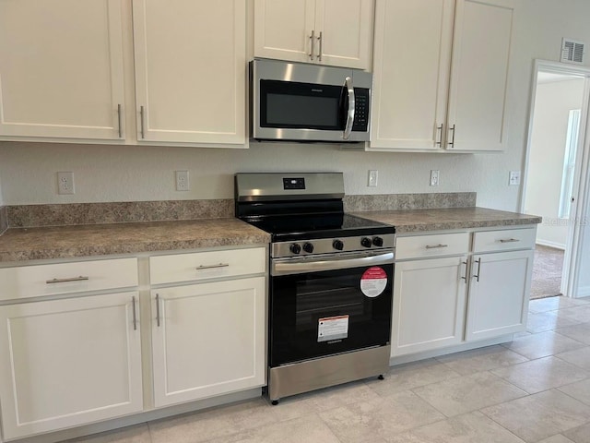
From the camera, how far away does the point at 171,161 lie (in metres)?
2.56

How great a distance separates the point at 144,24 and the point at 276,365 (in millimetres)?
1826

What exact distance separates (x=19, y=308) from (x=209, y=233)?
0.86 m

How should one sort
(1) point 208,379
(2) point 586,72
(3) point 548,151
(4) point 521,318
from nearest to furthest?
(1) point 208,379, (4) point 521,318, (2) point 586,72, (3) point 548,151

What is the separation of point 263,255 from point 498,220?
163cm

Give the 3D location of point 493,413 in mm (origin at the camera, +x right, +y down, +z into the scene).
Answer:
(1064, 1024, 2344)

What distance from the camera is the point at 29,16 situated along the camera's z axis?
191 centimetres

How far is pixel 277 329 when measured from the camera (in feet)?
7.54

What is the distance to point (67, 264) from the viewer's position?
6.12ft

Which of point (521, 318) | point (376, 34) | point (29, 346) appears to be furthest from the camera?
point (521, 318)

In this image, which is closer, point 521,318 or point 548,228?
point 521,318

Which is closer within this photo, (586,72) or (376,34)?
(376,34)

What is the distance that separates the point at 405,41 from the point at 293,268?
1.59 m

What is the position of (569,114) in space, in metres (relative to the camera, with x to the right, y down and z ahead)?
(3.71, -1.44, 5.91)

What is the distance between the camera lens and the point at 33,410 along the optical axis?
1.91 m

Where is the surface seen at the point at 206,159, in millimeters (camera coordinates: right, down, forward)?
(-528, -374, 2627)

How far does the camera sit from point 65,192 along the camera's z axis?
235 cm

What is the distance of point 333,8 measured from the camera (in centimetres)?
247

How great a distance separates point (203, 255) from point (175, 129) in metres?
0.66

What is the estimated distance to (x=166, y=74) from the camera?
7.10 ft

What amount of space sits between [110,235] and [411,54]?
2.07 meters

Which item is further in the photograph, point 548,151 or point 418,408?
point 548,151

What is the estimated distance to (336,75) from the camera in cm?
251
